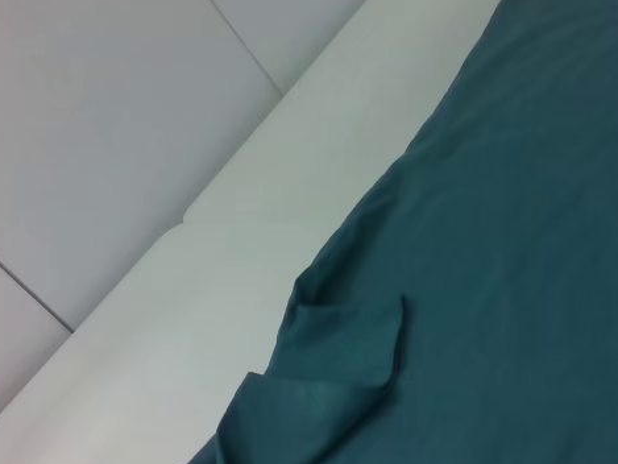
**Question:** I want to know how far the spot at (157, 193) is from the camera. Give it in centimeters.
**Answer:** 88.8 centimeters.

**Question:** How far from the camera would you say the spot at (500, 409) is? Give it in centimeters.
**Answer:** 37.5 centimeters.

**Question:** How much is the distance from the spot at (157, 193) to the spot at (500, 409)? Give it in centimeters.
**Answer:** 58.8 centimeters.

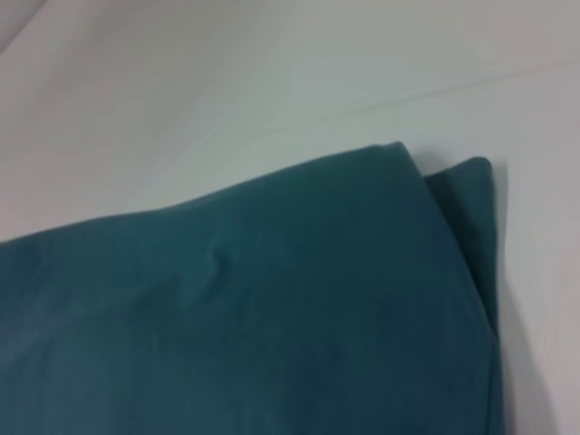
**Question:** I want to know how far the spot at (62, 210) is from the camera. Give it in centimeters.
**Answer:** 51.4 centimeters.

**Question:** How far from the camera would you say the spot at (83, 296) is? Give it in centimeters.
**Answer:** 40.3 centimeters.

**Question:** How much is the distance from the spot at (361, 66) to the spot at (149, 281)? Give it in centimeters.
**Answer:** 23.5 centimeters.

